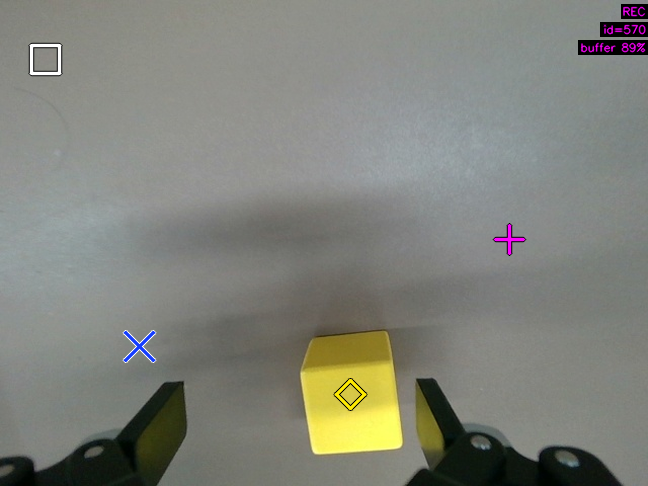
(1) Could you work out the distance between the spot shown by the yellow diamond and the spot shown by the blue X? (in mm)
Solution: 151 mm
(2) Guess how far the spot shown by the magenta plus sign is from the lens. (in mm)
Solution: 232 mm
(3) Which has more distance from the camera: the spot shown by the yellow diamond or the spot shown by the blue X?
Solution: the spot shown by the blue X
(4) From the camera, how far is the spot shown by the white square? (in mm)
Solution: 244 mm
